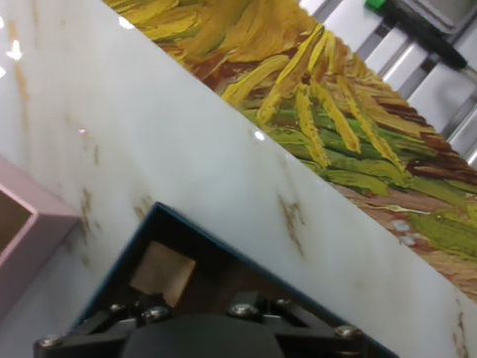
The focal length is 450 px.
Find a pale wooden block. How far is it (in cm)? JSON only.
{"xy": [162, 272], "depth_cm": 29.0}
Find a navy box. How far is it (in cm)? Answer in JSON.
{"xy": [150, 224], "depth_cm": 29.0}
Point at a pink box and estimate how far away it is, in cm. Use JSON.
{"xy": [6, 189], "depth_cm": 23.5}
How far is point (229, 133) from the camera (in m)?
0.310
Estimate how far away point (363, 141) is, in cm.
30.8
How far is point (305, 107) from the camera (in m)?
0.311
